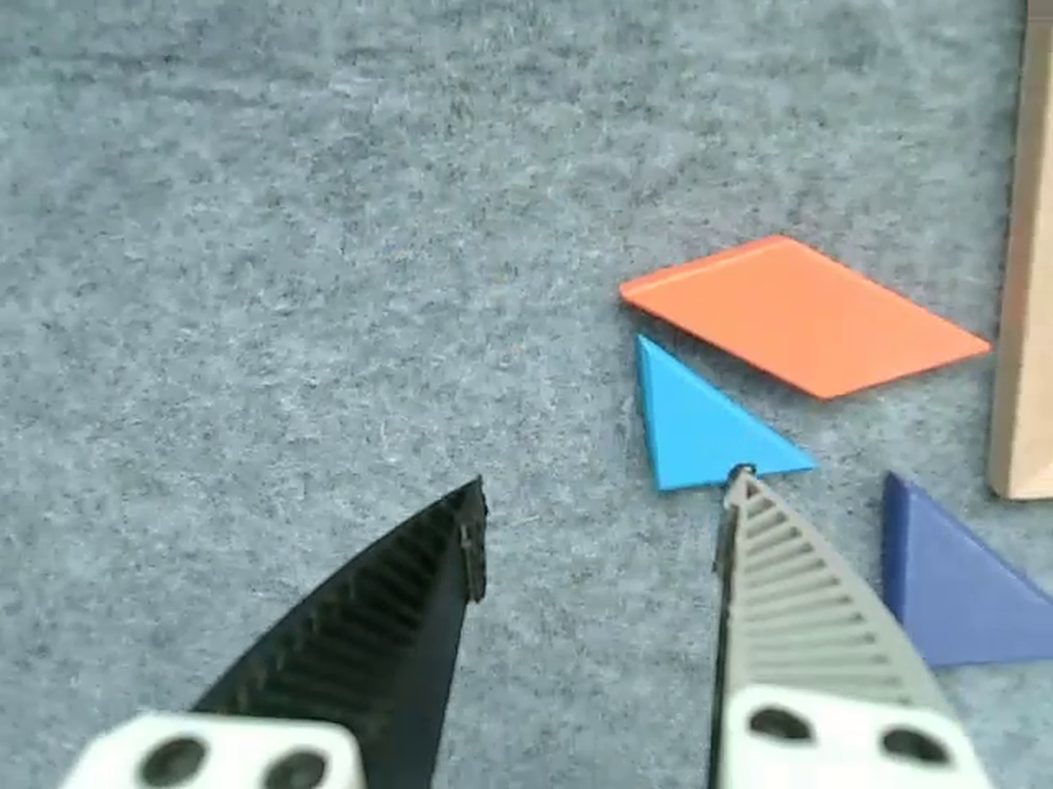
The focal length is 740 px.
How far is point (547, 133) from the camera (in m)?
0.152
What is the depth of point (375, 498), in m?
0.175
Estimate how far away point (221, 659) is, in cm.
19.1
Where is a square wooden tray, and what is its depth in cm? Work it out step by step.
Position in the image: (1024, 247)
Edges: (1020, 79), (1020, 500)
Apparent size = 500 - 79 = 421 px
Actual size: about 8.5 cm
Depth = focal length * actual size / apparent size = 740 * 8.5 / 421 = 14.9 cm
